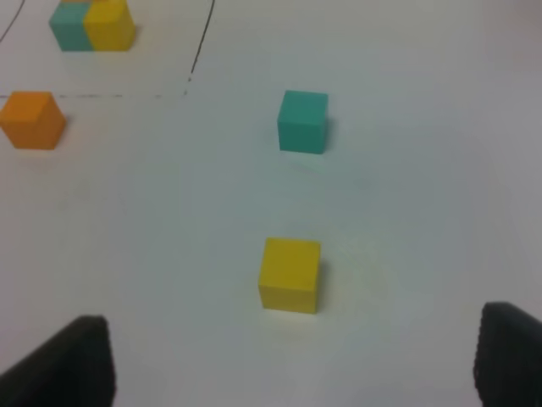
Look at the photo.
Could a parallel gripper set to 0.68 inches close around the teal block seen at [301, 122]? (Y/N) N.
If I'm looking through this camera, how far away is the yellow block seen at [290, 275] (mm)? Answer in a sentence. The estimated depth of the yellow block seen at [290, 275] from the camera is 320 millimeters.
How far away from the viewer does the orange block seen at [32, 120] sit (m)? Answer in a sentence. The estimated depth of the orange block seen at [32, 120] from the camera is 0.434 meters.
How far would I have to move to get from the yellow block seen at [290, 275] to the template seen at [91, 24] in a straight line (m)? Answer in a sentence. The direct distance between the yellow block seen at [290, 275] and the template seen at [91, 24] works out to 0.346 meters.
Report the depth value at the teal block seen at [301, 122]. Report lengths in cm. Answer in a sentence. The teal block seen at [301, 122] has a depth from the camera of 40.6 centimeters.
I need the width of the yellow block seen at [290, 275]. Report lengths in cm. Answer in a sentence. In reality, the yellow block seen at [290, 275] is 3.7 centimeters wide.
